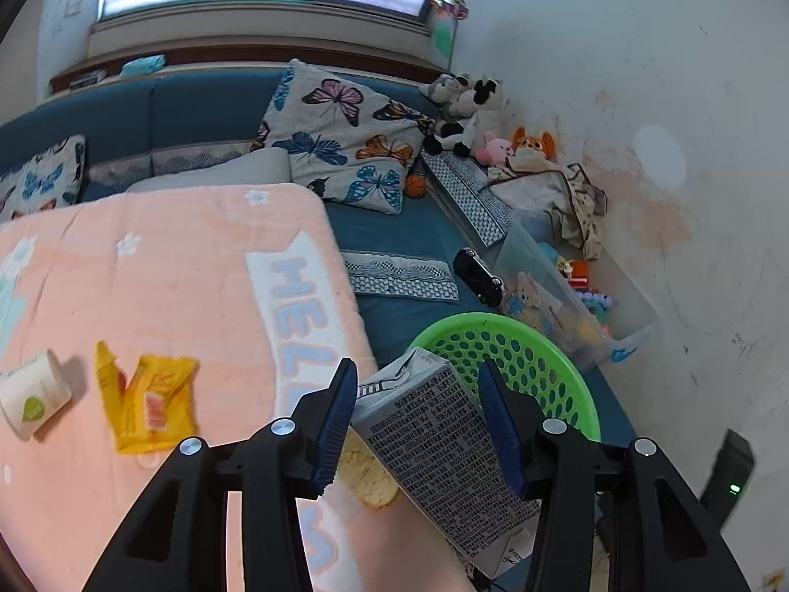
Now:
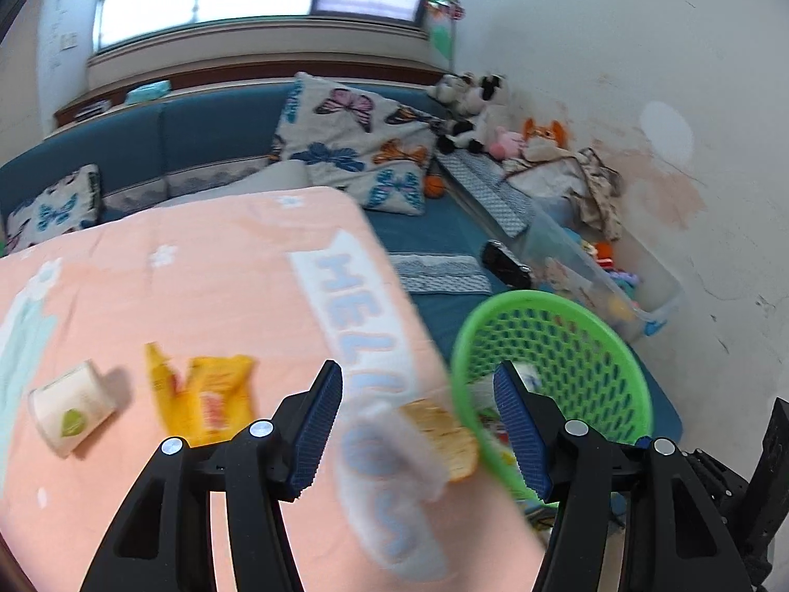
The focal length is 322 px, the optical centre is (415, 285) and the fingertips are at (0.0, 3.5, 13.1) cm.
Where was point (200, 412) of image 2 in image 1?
[143, 411]
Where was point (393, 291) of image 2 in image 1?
[343, 302]
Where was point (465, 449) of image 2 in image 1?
[387, 475]
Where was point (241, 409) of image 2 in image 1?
[181, 412]
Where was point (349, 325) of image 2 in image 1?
[293, 334]
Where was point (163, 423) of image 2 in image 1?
[108, 419]
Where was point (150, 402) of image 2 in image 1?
[99, 397]
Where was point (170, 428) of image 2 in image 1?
[114, 425]
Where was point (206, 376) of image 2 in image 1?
[153, 376]
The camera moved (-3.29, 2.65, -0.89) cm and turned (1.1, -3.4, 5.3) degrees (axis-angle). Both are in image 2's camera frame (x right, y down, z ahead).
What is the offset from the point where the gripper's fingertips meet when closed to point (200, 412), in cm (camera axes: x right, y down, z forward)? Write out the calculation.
Same point in image 1: (143, 411)
Lens distortion: too large to triangulate
Depth ≈ 19.1 cm
Right of the camera ≈ -16.5 cm
Down from the camera ≈ 9.7 cm
From the fingertips = (right, down, depth) − fingertips = (-16.5, 9.7, 19.1) − (0.0, 3.5, 13.1) = (-16.5, 6.2, 6.0) cm
Would the fingertips close on that exact spot? no
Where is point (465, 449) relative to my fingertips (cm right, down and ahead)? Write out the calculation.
Same point in image 1: (387, 475)
Lens distortion: too large to triangulate
Depth ≈ 22.7 cm
Right of the camera ≈ 3.9 cm
Down from the camera ≈ 12.8 cm
From the fingertips = (right, down, depth) − fingertips = (3.9, 12.8, 22.7) − (0.0, 3.5, 13.1) = (3.9, 9.3, 9.6) cm
Would the fingertips close on that exact spot? no
